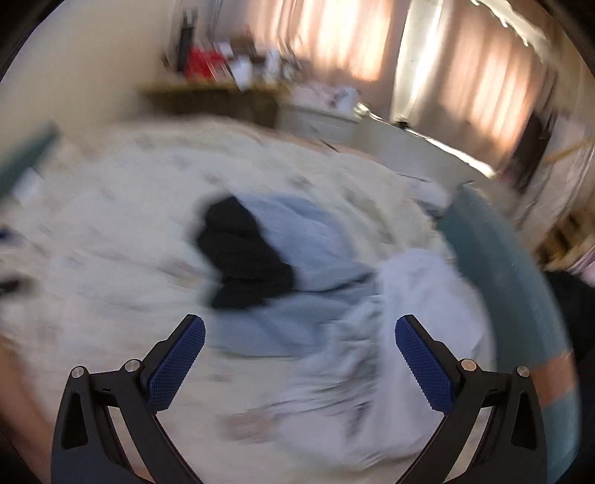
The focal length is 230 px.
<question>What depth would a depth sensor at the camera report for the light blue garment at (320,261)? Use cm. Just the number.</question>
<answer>35.3</answer>
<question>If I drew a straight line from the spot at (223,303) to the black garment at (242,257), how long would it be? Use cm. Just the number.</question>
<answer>7.9</answer>
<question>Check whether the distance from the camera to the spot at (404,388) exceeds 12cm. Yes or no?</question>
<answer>Yes</answer>
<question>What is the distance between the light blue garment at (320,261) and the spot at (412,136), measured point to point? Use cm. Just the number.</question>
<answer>160.5</answer>
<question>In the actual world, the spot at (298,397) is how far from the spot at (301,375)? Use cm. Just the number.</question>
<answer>3.8</answer>
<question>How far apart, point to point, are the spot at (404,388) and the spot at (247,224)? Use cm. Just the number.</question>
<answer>38.0</answer>
